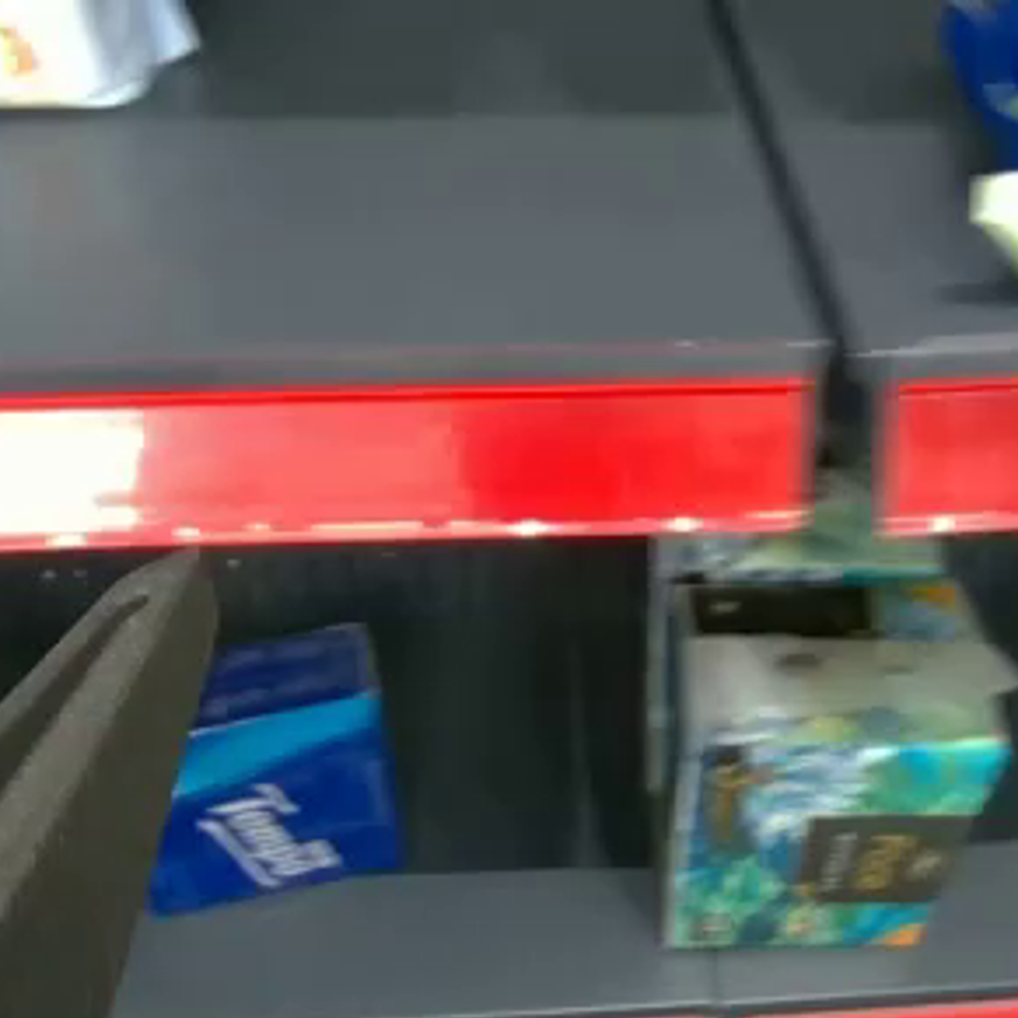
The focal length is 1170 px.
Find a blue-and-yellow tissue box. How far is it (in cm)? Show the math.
Location: (848, 680)
Endpoints: (680, 764), (1005, 764)
Size in pixels = 1005 - 680 = 325 px
Actual size ≈ 13.7 cm
Distance = focal length · actual size / size in pixels = 1170 · 13.7 / 325 = 49.3 cm
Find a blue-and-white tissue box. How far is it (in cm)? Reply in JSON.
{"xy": [278, 820], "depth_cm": 60.2}
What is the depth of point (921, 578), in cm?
53.4
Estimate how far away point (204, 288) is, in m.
0.31
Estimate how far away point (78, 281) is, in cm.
31.5
